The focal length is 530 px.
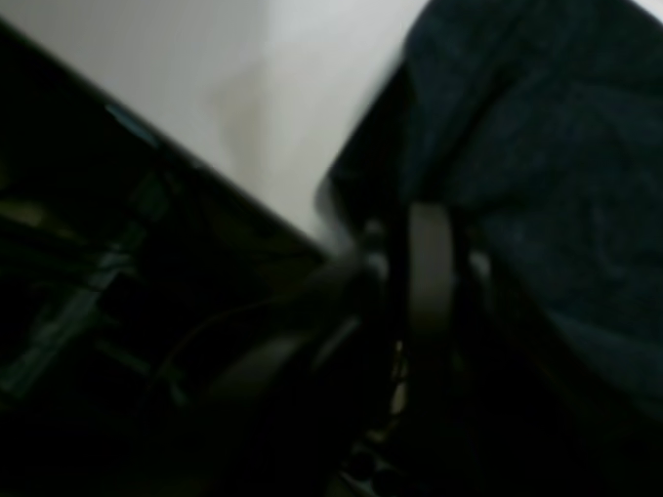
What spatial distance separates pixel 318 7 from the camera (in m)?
0.139

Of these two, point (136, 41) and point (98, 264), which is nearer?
point (136, 41)

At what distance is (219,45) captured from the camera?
139 mm

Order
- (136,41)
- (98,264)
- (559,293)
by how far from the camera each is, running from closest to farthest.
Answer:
(559,293)
(136,41)
(98,264)

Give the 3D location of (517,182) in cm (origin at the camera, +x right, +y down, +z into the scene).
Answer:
(4.4, -1.6, 12.1)

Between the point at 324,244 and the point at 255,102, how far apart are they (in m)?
0.040

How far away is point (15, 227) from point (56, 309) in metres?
0.137

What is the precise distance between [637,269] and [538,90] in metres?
0.049

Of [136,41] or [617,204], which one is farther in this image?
[136,41]

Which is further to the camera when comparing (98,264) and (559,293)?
(98,264)

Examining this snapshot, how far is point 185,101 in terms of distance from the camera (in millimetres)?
137

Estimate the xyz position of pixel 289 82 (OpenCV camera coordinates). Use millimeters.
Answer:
(-10, -40, 135)

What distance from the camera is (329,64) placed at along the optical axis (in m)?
0.135

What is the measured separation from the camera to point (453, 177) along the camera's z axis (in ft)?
0.407

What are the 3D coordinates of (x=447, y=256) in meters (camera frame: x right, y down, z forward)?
(0.022, 0.002, 0.100)

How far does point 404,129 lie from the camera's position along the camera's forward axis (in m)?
0.126

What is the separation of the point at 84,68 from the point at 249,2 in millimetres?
44

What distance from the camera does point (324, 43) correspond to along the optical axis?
0.136 m

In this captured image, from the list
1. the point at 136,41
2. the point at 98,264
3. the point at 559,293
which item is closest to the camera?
the point at 559,293

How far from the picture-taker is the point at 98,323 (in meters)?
0.873

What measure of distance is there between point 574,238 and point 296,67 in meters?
0.079

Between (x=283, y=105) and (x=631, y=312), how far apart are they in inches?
3.79

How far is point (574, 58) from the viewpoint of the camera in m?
0.125
